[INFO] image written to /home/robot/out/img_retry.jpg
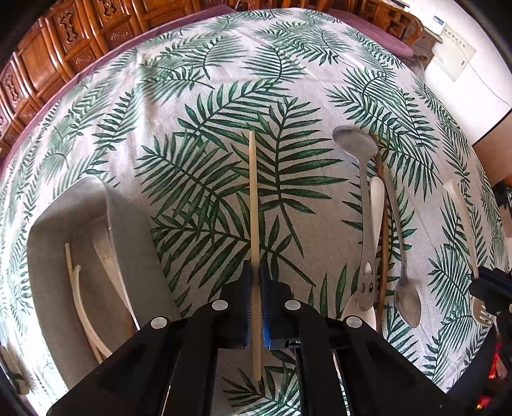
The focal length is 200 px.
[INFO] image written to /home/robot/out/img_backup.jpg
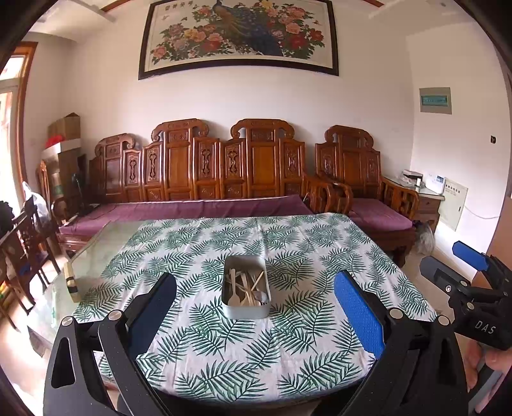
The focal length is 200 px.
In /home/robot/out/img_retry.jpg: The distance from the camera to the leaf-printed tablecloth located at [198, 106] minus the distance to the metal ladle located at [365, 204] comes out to 0.033 metres.
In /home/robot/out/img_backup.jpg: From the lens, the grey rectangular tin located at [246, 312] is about 0.433 metres away.
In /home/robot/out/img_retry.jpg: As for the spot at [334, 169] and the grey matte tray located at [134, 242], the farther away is the spot at [334, 169].
